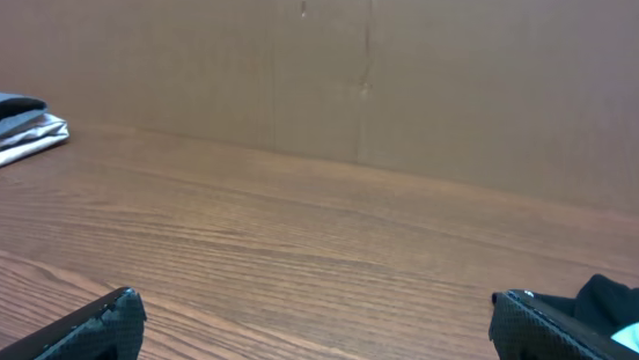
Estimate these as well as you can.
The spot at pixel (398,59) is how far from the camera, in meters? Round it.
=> 0.55 m.
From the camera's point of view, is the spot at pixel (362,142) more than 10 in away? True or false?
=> true
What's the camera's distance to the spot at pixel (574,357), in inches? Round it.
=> 3 in from the camera.
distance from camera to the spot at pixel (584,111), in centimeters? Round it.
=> It's roughly 52 cm from the lens.
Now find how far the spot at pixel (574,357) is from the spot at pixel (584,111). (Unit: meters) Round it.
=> Around 0.57 m, point to point.
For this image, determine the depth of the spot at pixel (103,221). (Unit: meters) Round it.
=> Roughly 0.45 m from the viewpoint.
